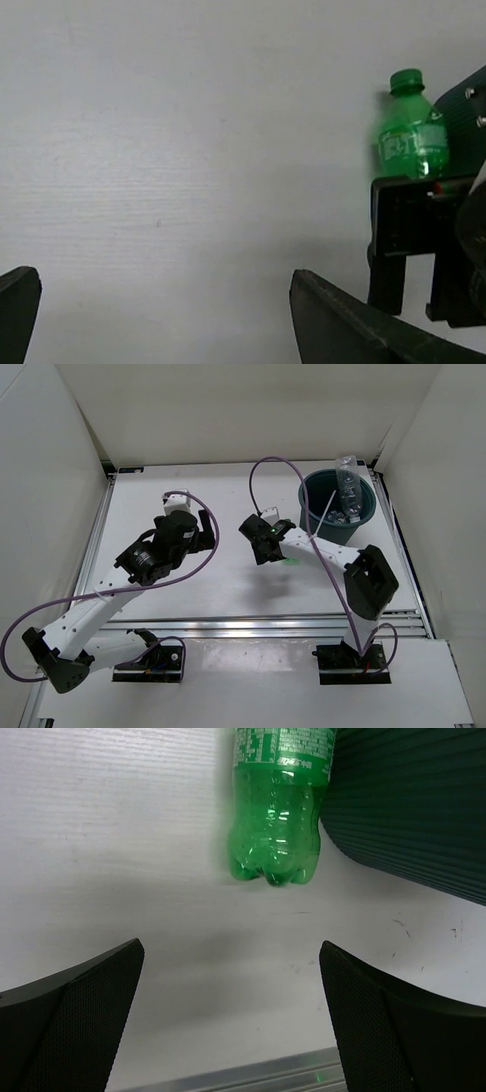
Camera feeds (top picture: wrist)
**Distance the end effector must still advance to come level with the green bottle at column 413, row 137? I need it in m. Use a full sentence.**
The green bottle at column 413, row 137 lies ahead of the gripper tips, along the gripper axis, by 0.249 m.

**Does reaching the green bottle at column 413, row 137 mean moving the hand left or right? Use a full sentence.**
With respect to the fingers, the green bottle at column 413, row 137 is located on the right.

